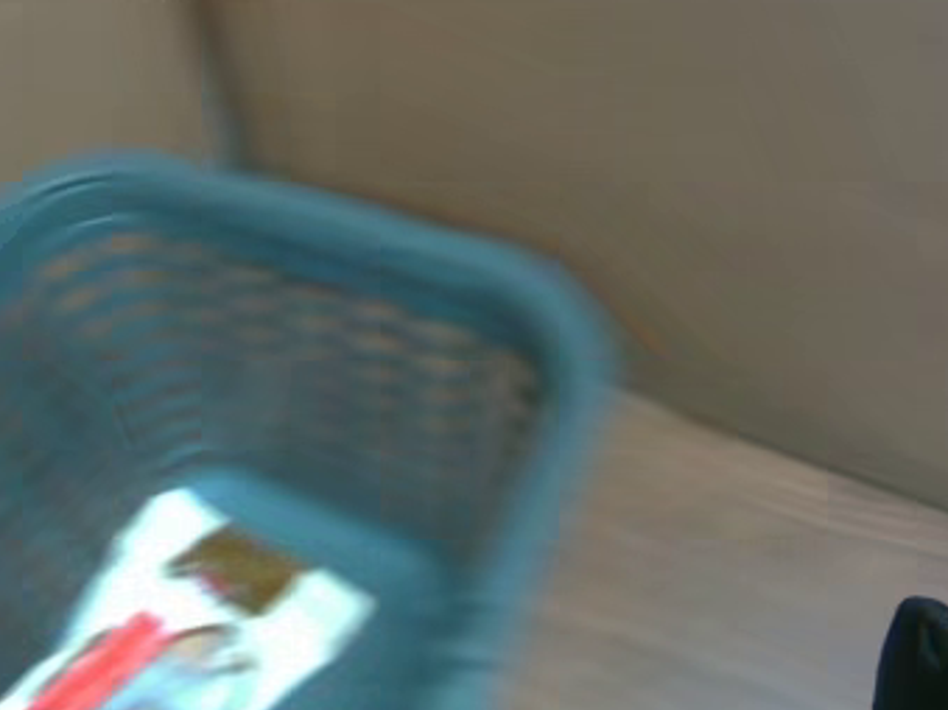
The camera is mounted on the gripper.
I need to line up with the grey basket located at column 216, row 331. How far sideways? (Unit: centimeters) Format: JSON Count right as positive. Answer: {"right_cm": -9}
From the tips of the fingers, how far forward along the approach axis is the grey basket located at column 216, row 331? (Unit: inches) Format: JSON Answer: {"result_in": 15}
